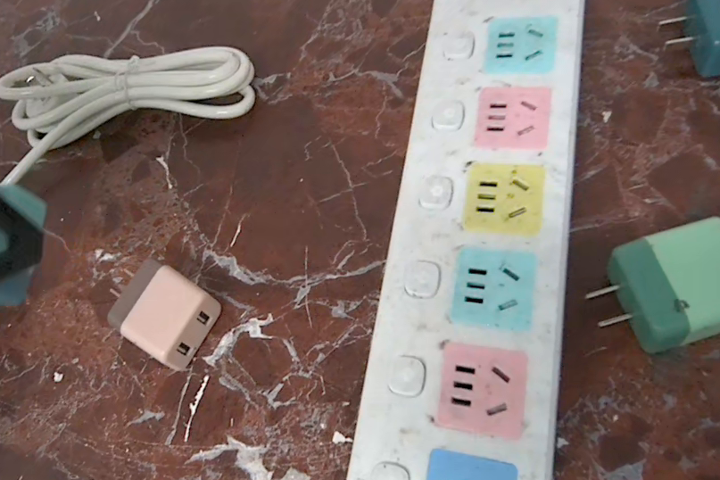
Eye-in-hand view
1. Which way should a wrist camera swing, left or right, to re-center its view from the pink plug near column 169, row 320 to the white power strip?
right
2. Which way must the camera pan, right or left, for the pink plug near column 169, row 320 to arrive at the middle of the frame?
left
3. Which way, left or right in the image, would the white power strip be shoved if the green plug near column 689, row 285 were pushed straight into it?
left
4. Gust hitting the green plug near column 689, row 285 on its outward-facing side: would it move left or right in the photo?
left
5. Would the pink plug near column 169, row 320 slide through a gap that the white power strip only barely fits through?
yes
